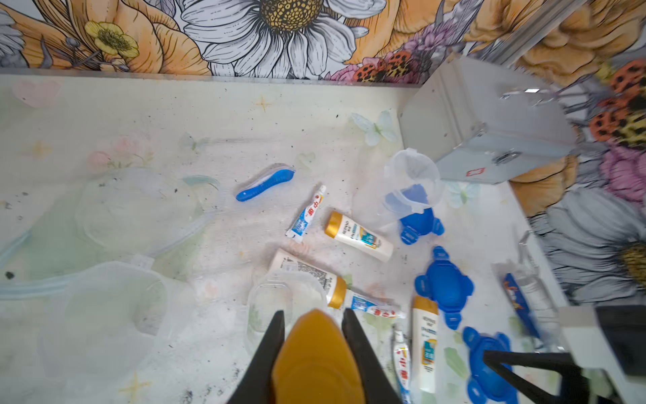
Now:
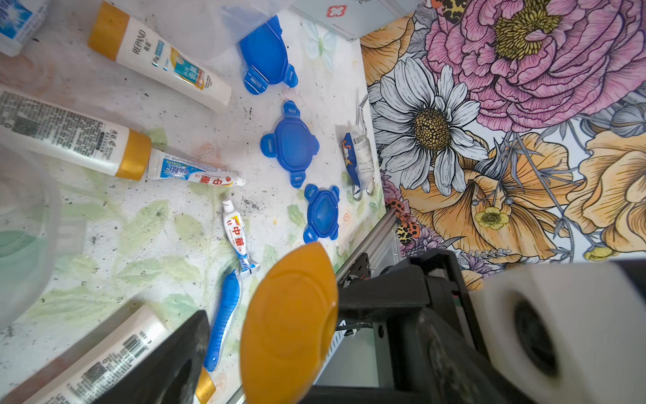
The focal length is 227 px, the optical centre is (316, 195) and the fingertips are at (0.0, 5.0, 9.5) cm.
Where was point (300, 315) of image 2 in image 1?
out of view
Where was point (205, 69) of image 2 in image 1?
[376, 234]
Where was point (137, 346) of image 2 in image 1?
out of view
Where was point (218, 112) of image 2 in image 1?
[383, 261]
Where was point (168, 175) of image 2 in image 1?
[355, 308]
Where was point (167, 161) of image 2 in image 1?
[355, 298]
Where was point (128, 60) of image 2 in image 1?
[339, 237]
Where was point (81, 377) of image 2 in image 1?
out of view
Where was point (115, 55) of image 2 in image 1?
[334, 235]
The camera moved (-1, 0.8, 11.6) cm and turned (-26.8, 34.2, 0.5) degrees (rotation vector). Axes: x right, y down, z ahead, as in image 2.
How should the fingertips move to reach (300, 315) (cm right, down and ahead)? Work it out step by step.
Match in image 1: out of view, so can't triangulate
Depth by eye ≈ 6.6 cm
Right of the camera ≈ -0.4 cm
Down from the camera ≈ 3.3 cm
Offset = (right, down, depth) - fingertips = (-0.4, 3.3, 6.6) - (0.0, 5.0, 9.5) = (-0.4, -1.7, -2.9) cm
Between the fingers? no
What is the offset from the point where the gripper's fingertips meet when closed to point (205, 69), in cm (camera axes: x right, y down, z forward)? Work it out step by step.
Match in image 1: (376, 234)
Lens distortion: small, but non-square pixels can throw off triangulation
Depth by eye ≈ 24.4 cm
Right of the camera ≈ -11.8 cm
Down from the camera ≈ -12.7 cm
Offset = (right, down, depth) - fingertips = (-11.8, -12.7, 24.4) - (0.0, 5.0, 9.5) = (-11.8, -17.7, 14.9) cm
Between the fingers? no
